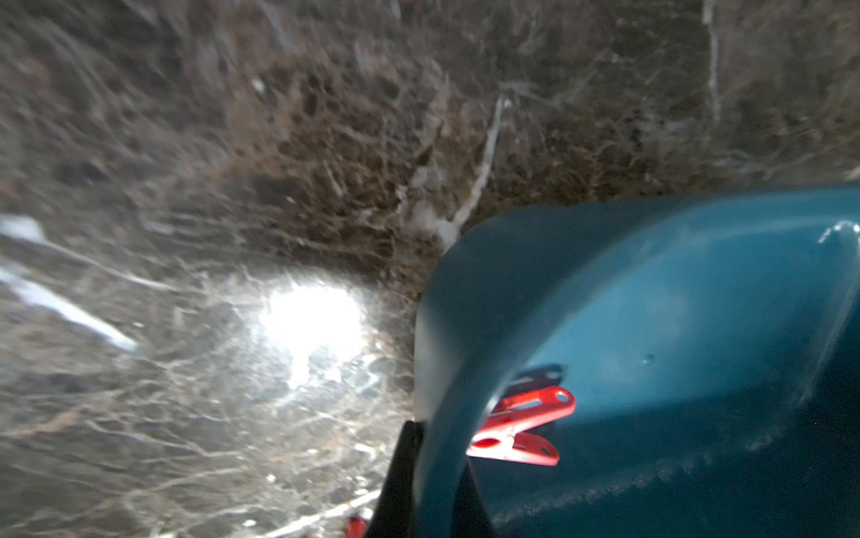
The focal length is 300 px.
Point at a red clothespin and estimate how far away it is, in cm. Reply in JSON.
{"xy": [500, 441], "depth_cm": 12.1}
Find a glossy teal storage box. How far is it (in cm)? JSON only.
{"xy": [685, 303], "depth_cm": 13.5}
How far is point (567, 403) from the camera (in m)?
0.128
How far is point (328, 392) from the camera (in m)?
0.130
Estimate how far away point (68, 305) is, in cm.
9.0
